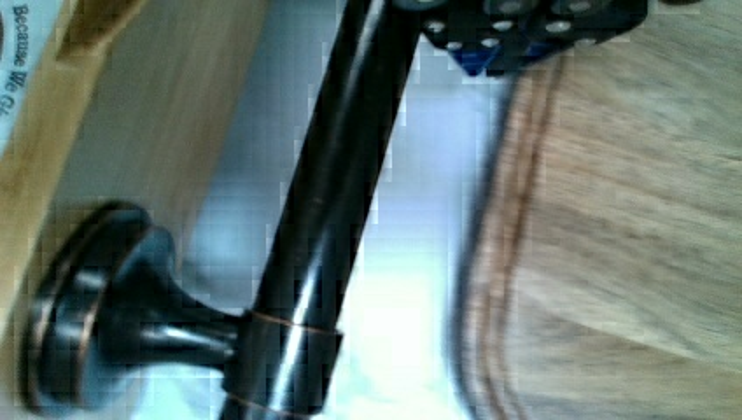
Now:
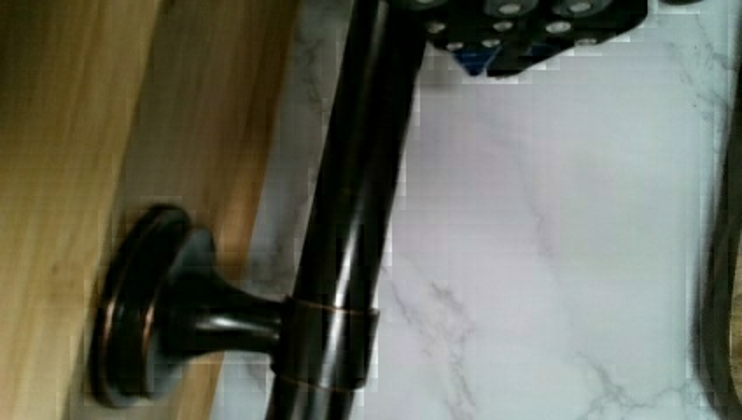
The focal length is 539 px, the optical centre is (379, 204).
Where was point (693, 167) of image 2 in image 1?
[463, 156]
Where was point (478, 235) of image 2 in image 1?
[234, 207]
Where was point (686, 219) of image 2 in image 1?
[450, 208]
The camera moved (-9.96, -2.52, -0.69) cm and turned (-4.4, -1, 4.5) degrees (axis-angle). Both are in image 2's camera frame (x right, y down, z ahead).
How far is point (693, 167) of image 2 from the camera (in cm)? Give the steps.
Match in image 1: (463, 156)
Lens distortion: small
Without the rotation = (463, 156) rotated by (4.4, 1, -4.5) degrees = (468, 107)
Shift in x = 468 - 693 = -225 px
Pixels from centre = 468 - 379 = 89 px
Depth = (focal length * move right - pixels from centre * move ahead) / shift = (539 * (-9.96) - 89 * (-0.69)) / (-225) = (-5368.44 - (-61.41)) / (-225) = -5307.03 / (-225) = 23.6 cm
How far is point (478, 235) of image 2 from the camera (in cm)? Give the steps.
Match in image 1: (234, 207)
Lens distortion: small
Without the rotation = (234, 207) rotated by (4.4, 1, -4.5) degrees = (243, 177)
Shift in x = 243 - 478 = -235 px
Pixels from centre = 243 - 379 = -136 px
Depth = (focal length * move right - pixels from centre * move ahead) / shift = (539 * (-9.96) - (-136) * (-0.69)) / (-235) = (-5368.44 - 93.84) / (-235) = -5462.28 / (-235) = 23.2 cm
